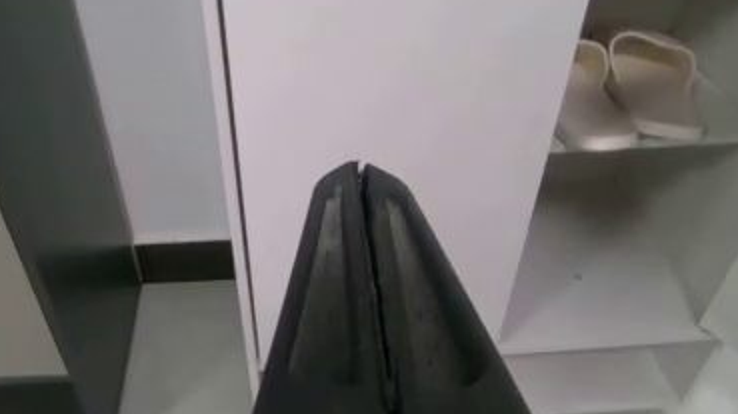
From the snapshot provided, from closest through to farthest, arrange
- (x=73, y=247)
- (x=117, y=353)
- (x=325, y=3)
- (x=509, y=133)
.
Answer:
(x=325, y=3), (x=509, y=133), (x=73, y=247), (x=117, y=353)

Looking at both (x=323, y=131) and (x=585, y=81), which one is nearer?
(x=323, y=131)

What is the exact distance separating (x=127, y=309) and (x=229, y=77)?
471mm

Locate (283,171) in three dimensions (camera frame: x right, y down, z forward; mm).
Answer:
(-65, -27, 489)

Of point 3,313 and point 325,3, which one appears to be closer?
point 325,3

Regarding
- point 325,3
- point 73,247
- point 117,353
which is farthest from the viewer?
point 117,353

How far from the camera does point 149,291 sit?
0.88m

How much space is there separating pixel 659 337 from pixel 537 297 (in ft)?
0.41

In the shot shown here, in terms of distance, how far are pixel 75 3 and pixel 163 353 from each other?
0.42 metres

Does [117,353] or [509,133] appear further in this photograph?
[117,353]

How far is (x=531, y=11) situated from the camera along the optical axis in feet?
1.43

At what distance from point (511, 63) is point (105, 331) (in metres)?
0.52

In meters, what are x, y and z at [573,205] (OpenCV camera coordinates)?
(0.249, -0.002, 0.827)

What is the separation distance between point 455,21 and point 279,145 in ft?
0.49

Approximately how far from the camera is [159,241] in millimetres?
853

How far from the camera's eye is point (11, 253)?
0.50 metres

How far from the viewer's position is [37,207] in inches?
20.93

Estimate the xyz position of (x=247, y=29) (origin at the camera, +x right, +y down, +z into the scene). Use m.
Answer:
(-0.078, -0.114, 0.412)

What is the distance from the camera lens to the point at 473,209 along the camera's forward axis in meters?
0.54

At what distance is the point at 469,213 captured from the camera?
0.54 m

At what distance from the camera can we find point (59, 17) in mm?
605

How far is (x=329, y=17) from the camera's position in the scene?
0.41 m

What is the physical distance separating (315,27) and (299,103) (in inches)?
2.24
